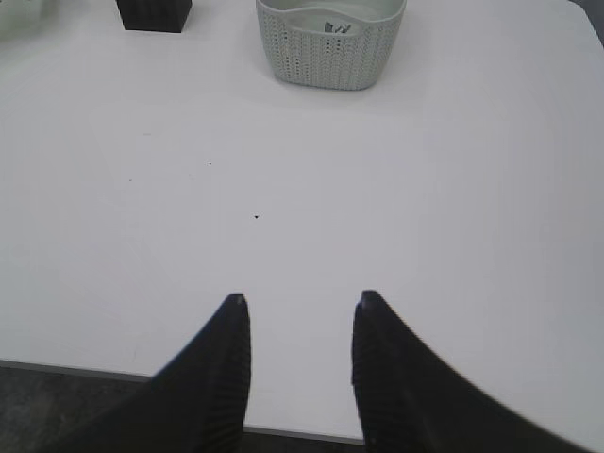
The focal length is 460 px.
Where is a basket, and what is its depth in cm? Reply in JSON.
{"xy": [329, 53], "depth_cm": 47.0}
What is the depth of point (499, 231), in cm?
40.9
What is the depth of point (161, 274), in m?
0.376
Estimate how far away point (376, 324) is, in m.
0.097
